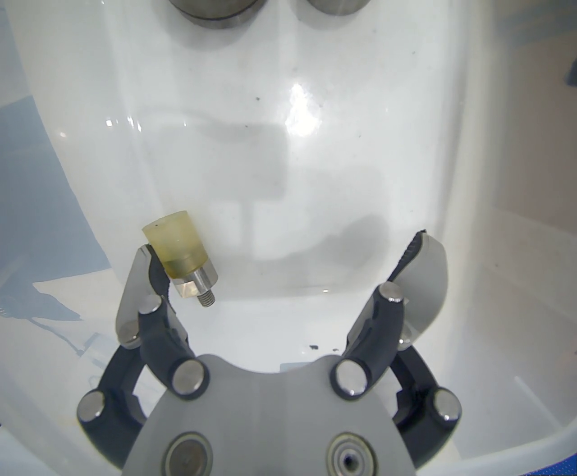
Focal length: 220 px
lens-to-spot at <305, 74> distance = 10 cm.
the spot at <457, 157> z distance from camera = 11 cm.
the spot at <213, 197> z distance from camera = 13 cm.
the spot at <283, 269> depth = 15 cm.
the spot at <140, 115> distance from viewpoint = 11 cm.
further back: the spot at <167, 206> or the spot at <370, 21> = The spot at <167, 206>.
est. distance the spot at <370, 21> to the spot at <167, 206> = 14 cm.
